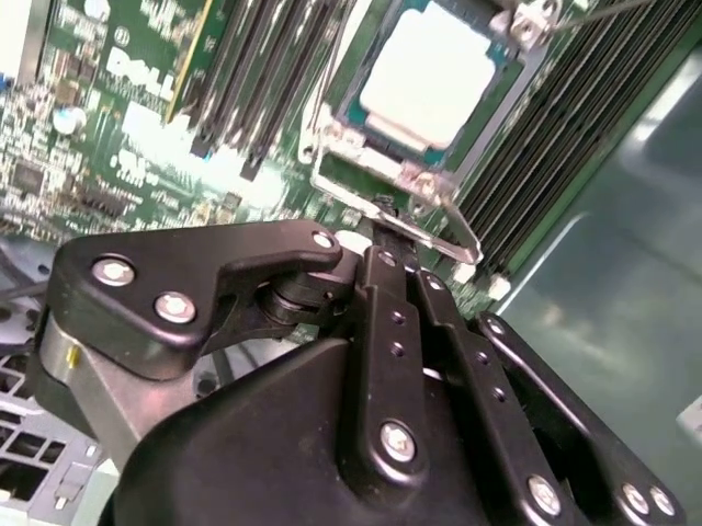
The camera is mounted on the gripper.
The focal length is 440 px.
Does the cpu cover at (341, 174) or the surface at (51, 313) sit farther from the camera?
the cpu cover at (341, 174)

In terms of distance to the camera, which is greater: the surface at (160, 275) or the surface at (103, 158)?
the surface at (103, 158)

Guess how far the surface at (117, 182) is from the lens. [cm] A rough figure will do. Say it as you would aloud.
nineteen centimetres

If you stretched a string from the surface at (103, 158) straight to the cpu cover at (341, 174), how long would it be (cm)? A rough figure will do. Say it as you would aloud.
ten centimetres

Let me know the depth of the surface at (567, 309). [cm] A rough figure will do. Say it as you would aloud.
eighteen centimetres

